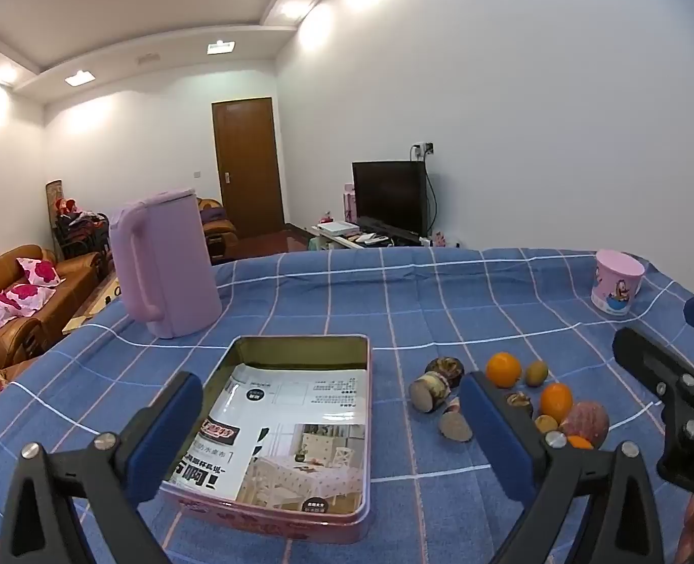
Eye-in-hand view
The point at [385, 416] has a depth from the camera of 0.27 m.
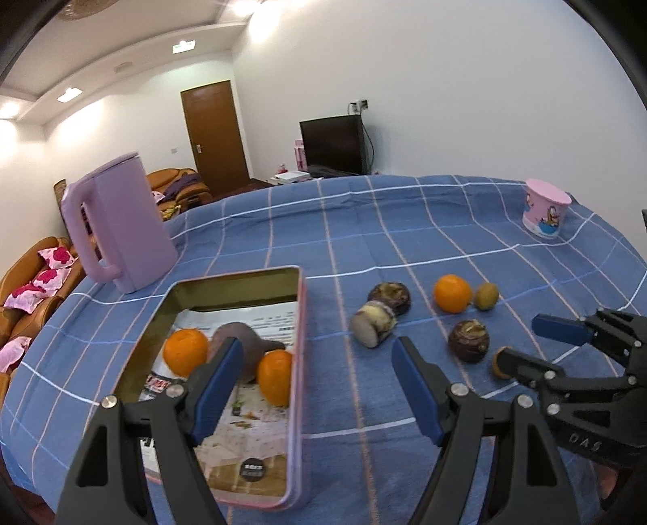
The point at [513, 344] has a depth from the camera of 0.17 m.
